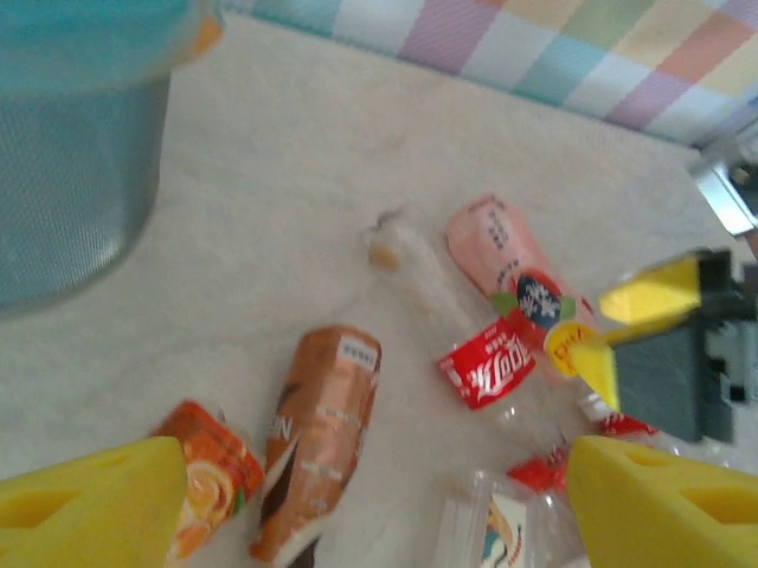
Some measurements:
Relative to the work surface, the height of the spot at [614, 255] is 0.0 cm.
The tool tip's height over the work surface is 22.2 cm.
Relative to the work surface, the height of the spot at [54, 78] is 19.8 cm.
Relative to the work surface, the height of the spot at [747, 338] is 20.8 cm.
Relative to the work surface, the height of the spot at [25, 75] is 20.1 cm.
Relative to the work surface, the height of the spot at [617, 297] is 12.6 cm.
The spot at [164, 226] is 0.0 cm above the work surface.
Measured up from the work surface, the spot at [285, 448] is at 4.8 cm.
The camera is 31.3 cm above the work surface.
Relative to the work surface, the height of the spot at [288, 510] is 4.5 cm.
